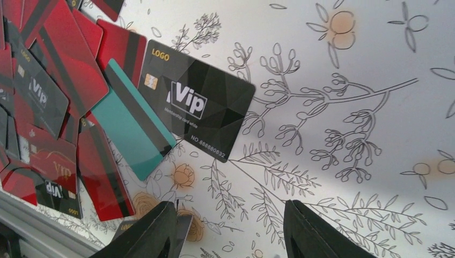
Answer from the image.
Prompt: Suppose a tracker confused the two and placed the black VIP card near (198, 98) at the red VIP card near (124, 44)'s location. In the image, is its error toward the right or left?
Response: Left

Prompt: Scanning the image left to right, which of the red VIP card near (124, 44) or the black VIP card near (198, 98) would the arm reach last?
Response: The black VIP card

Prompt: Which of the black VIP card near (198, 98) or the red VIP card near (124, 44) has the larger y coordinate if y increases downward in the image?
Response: The black VIP card

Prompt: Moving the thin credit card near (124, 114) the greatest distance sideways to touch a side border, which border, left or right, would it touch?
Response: Right

